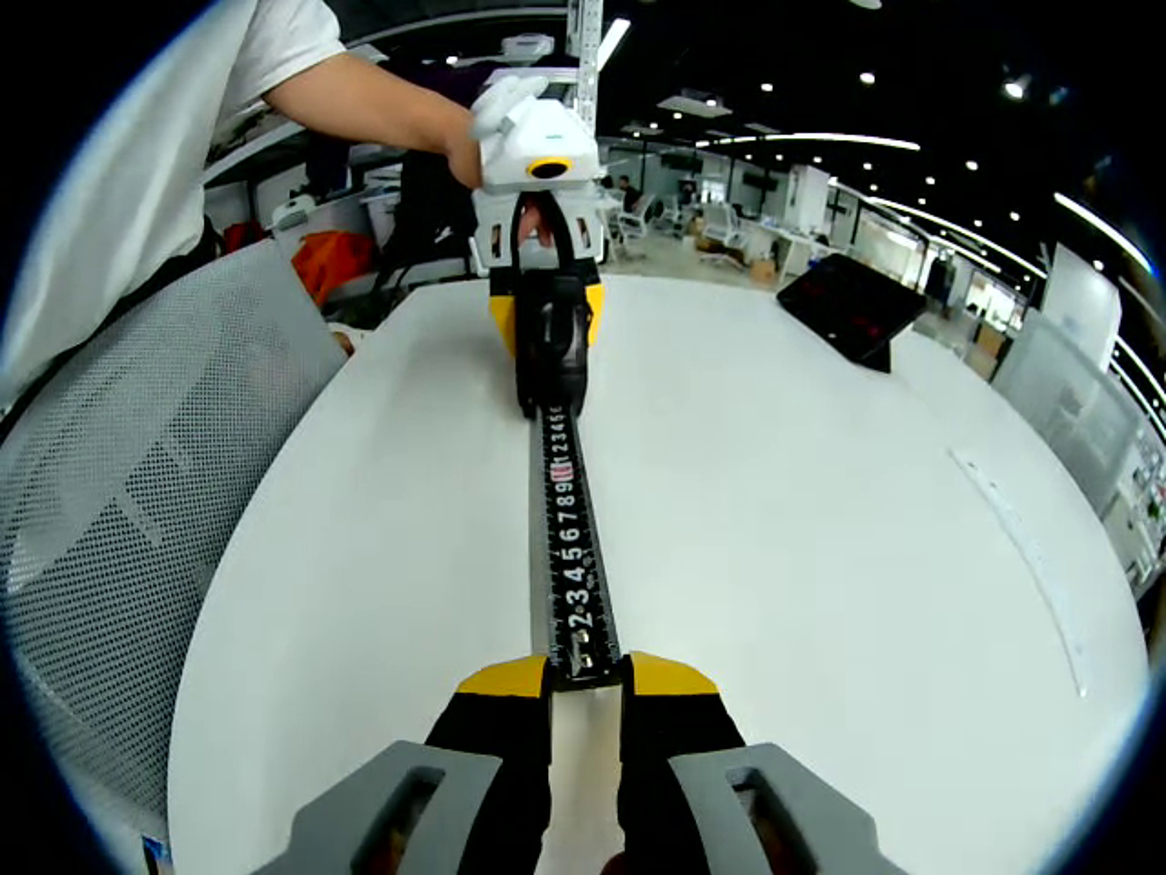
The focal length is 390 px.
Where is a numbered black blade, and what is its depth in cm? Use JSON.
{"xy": [585, 646], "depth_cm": 11.9}
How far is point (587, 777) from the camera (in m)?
0.098
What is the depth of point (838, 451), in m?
0.241
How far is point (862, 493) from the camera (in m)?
0.210
